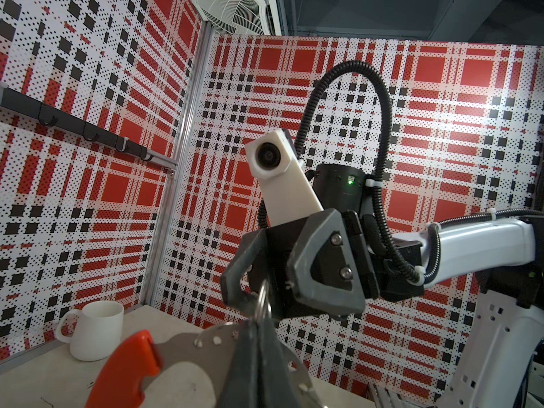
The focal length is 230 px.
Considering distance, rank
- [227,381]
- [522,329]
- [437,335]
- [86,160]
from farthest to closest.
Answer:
[437,335], [86,160], [522,329], [227,381]

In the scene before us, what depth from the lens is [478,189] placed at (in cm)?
63.6

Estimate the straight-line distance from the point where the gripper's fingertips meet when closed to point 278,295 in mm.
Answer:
90

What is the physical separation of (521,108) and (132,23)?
0.995 m

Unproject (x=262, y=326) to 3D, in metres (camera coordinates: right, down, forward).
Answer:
(-0.004, 0.043, 0.087)

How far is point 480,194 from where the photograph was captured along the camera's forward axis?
63.5 centimetres

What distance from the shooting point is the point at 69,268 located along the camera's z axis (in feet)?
1.739

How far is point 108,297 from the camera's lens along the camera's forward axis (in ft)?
2.152

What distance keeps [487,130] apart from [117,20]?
948 mm

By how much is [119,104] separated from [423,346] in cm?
98.5

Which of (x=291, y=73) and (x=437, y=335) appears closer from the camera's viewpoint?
(x=437, y=335)

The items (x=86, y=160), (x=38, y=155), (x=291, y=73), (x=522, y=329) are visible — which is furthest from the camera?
(x=291, y=73)

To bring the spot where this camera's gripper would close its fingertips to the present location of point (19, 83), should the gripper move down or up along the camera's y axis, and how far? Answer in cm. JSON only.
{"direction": "up", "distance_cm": 24.2}

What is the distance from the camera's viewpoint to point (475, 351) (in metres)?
0.363

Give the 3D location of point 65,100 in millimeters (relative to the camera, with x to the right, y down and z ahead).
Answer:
(-418, -195, 430)

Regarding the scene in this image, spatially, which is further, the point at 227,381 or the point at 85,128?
the point at 85,128

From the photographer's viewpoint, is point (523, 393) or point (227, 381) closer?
point (227, 381)

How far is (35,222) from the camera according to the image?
43.7cm

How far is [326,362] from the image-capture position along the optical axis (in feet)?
2.266

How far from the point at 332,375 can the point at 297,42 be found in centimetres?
96.9

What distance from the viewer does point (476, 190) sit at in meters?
0.637

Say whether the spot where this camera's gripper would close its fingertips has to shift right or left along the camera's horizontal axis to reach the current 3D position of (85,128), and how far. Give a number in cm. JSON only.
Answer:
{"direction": "left", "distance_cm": 38.0}

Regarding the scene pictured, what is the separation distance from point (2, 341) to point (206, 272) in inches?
18.82

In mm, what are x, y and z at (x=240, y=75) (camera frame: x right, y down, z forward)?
(-114, -418, 786)

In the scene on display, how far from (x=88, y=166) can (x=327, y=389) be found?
782mm

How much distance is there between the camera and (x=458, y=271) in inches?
12.18

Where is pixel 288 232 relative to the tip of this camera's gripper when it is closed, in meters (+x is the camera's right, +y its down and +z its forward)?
(0.019, -0.028, 0.090)
